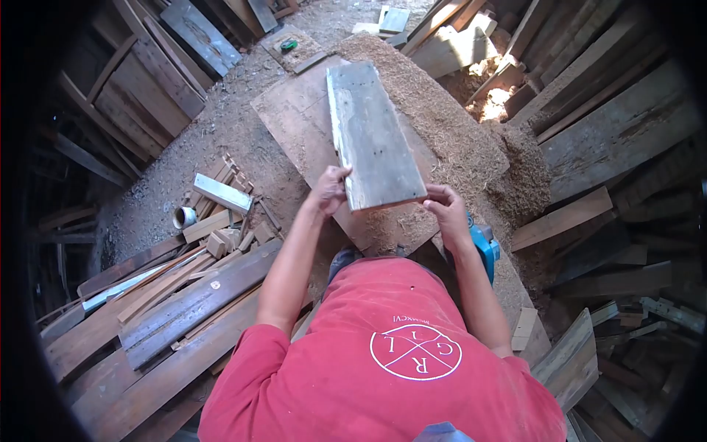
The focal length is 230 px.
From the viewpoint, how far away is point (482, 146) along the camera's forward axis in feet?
2.312

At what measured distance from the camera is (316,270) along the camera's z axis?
141.2cm

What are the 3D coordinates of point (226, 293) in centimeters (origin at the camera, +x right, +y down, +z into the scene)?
(-71.1, 31.3, 92.4)

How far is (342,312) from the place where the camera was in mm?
320

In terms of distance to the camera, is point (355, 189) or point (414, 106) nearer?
point (355, 189)

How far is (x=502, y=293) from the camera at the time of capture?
0.700 m

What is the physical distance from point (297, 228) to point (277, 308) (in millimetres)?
165

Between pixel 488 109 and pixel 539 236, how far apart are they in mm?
741

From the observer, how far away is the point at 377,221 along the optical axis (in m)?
0.720

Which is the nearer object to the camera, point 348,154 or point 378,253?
point 348,154

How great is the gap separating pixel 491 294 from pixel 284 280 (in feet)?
1.353

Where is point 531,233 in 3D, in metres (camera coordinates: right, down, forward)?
(0.859, 0.020, 0.988)

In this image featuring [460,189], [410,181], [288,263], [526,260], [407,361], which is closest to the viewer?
[407,361]

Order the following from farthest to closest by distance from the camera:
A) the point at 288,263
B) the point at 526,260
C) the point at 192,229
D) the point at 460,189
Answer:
the point at 192,229 → the point at 526,260 → the point at 460,189 → the point at 288,263

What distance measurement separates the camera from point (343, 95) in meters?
0.642

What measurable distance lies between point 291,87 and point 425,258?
116.2cm

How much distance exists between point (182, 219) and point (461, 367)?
6.291ft

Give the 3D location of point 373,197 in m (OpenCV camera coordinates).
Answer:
(0.006, -0.071, 0.498)

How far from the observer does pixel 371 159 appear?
537mm

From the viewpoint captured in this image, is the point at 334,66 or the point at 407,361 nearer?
the point at 407,361

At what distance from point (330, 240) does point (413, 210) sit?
79.5 centimetres

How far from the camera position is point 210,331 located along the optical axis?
0.777 metres

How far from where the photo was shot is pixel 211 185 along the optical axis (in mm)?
1300
